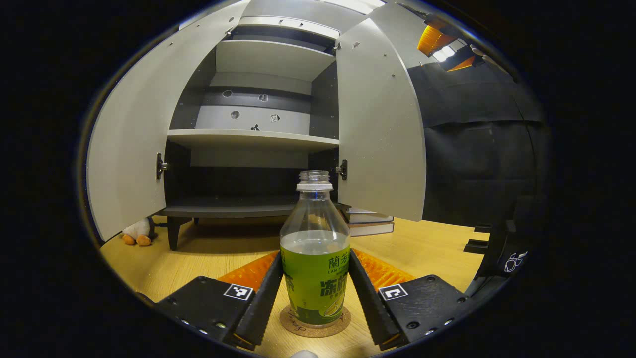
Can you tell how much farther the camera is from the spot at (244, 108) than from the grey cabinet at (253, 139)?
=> 186 mm
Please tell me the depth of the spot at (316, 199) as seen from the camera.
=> 123 mm
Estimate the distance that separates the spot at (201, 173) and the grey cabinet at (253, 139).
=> 296 mm
